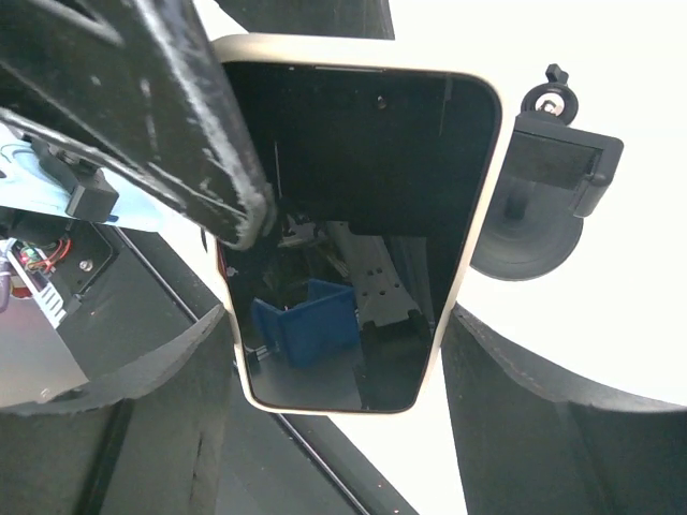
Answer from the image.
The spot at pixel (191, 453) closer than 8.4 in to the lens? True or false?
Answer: true
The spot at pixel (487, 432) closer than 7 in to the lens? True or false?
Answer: true
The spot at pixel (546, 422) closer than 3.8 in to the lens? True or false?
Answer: true
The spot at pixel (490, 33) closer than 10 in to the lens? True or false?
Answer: false
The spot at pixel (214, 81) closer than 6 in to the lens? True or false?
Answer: true
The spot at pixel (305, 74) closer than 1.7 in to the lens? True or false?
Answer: false
